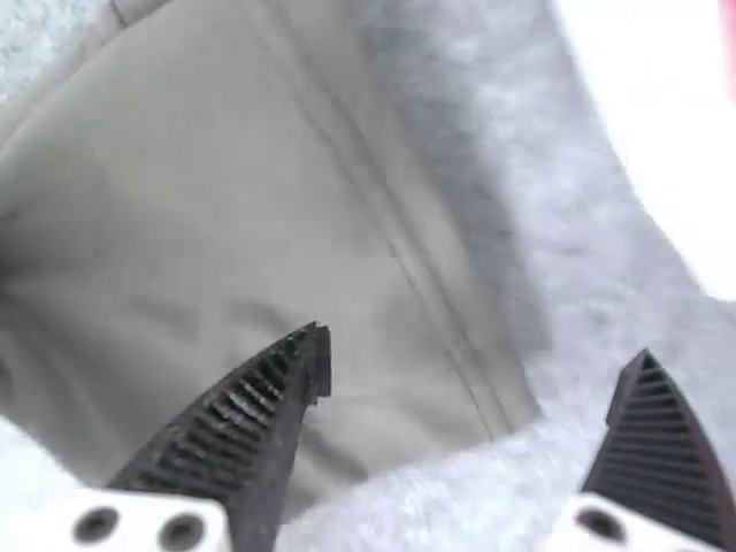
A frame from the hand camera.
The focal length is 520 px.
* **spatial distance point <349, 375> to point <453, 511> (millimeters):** 85
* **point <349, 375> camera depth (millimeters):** 191
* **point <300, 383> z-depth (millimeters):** 115
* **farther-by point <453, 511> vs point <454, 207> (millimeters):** 67
